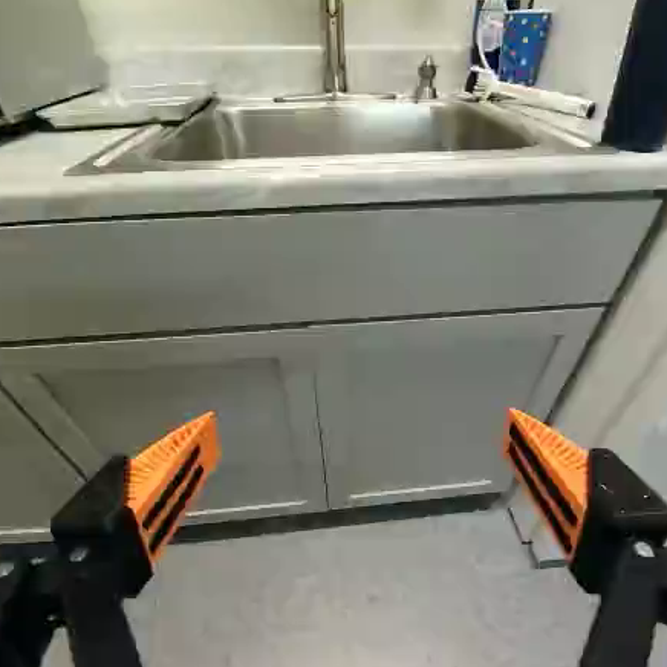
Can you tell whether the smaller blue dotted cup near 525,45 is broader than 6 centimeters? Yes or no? Yes
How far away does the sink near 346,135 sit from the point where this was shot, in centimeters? 77.5 centimeters
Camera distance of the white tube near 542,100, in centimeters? 66.0 centimeters
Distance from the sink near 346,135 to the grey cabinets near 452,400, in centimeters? 58.7 centimeters
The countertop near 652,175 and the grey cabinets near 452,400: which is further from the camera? The grey cabinets
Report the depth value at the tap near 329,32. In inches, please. 26.4 inches
